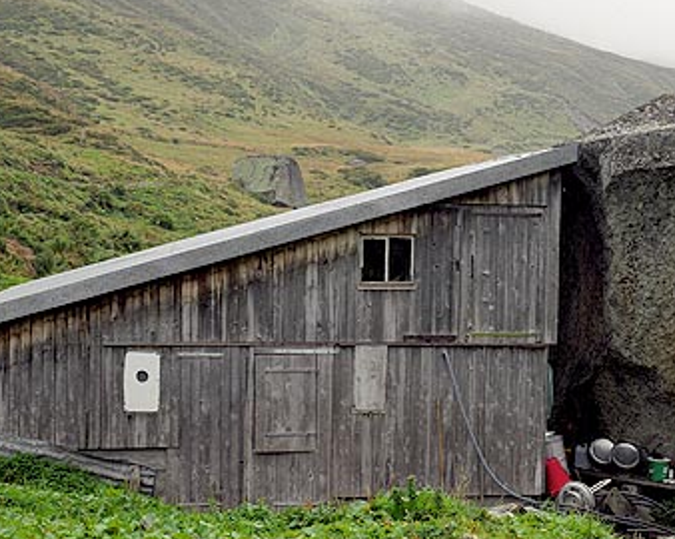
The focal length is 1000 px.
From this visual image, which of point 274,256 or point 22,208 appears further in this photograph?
point 22,208

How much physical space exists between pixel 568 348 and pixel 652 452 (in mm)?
3119

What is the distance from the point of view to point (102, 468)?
63.2ft

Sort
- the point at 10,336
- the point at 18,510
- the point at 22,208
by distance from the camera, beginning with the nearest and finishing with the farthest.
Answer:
the point at 18,510
the point at 10,336
the point at 22,208

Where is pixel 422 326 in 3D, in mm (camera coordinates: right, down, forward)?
(1765, 1176, 20673)

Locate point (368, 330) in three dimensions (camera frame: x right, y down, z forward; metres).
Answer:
(0.65, 1.24, 20.45)

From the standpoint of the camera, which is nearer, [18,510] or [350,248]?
[18,510]

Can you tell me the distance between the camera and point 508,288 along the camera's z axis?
20.9m

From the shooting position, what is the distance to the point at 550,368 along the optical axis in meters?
22.1

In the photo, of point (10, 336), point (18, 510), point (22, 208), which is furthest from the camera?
point (22, 208)

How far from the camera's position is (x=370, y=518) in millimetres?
15220

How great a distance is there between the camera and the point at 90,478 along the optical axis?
18912 millimetres

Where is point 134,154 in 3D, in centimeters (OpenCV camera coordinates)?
(-1298, -746, 6812)

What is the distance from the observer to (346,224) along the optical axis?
20.0m

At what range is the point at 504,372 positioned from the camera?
21.0 metres

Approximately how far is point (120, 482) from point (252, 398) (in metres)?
2.83

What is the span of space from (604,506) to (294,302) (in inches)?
322

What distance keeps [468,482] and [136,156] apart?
50444 millimetres

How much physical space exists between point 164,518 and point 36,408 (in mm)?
4870

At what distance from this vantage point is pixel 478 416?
20936mm

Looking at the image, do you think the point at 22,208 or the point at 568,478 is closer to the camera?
the point at 568,478

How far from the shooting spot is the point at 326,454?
67.0 ft

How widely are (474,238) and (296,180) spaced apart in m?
54.9
